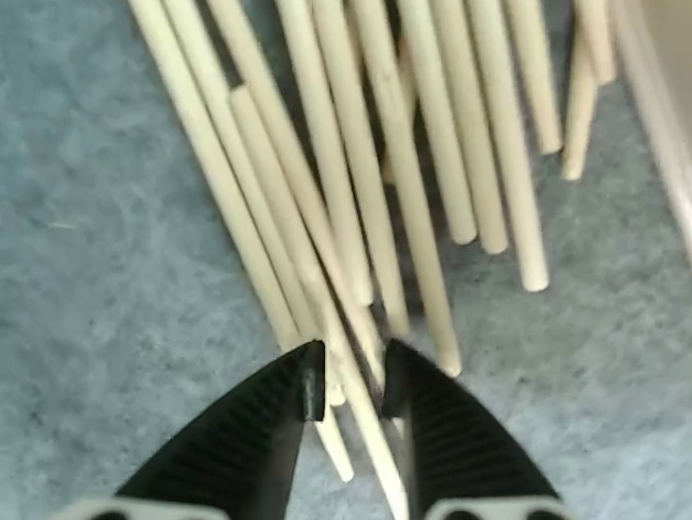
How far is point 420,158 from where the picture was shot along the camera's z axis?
113 mm

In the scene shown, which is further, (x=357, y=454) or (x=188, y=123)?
(x=357, y=454)

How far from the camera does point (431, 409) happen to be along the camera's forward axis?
99 millimetres

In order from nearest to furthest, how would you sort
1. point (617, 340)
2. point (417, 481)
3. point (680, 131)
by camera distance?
point (417, 481) → point (680, 131) → point (617, 340)

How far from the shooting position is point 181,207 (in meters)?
0.12

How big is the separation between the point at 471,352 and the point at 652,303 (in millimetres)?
47

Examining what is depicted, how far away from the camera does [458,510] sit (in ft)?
0.24

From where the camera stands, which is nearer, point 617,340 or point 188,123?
point 188,123

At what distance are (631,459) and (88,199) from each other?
16.0 centimetres

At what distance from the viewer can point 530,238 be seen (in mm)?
113

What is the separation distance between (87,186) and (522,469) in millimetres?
107

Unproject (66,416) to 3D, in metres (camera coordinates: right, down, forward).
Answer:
(-0.075, 0.042, 0.136)

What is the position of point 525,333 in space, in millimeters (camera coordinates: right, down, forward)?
(46, 19, 128)

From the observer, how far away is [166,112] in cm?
10.9

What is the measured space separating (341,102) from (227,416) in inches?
2.66

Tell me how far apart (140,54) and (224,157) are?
0.085ft

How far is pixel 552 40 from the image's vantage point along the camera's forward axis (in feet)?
0.34

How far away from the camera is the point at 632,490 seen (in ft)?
0.48

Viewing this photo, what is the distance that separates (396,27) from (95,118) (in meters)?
0.07

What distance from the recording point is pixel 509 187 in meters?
0.11

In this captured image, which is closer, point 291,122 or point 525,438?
point 291,122

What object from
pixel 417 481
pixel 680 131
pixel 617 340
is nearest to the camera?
pixel 417 481

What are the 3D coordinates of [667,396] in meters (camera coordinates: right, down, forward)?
(0.088, 0.037, 0.134)
